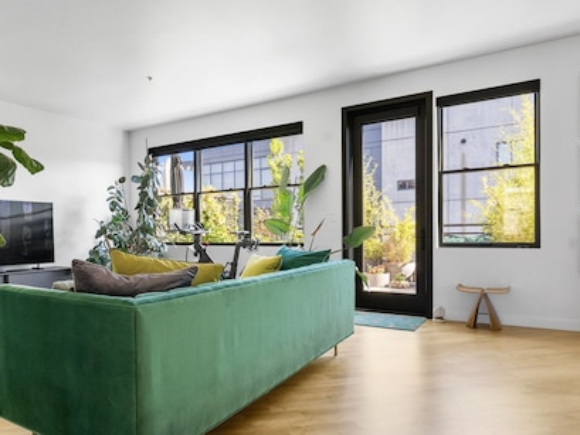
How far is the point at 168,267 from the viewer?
6.62 feet

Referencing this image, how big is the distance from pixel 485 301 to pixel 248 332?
3.09m

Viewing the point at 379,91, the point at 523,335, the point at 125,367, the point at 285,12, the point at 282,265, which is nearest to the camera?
the point at 125,367

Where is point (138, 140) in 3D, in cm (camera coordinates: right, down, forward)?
(-247, -124, 664)

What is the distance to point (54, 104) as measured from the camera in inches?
204

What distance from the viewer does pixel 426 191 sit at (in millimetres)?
4720

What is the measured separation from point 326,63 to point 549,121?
209cm

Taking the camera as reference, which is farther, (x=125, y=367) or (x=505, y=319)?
(x=505, y=319)

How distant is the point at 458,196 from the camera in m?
4.62

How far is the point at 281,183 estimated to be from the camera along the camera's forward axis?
16.5 feet

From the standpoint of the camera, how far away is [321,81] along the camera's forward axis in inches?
195

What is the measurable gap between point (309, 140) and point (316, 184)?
0.57m

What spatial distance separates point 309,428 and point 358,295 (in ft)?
10.4

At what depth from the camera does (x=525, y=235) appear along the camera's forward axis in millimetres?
4361

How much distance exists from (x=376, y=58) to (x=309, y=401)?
3.37m

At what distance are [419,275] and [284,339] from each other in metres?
2.88

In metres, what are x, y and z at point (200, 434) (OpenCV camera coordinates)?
(-0.36, 0.87, 1.60)

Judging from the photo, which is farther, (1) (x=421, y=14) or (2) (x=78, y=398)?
(1) (x=421, y=14)

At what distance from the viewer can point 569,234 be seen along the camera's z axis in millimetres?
4163

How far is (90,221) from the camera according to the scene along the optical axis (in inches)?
235

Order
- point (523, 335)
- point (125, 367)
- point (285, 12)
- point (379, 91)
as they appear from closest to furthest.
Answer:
point (125, 367) < point (285, 12) < point (523, 335) < point (379, 91)

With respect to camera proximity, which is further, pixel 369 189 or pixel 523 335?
pixel 369 189

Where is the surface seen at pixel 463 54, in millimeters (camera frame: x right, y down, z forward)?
(1625, -1554, 4446)
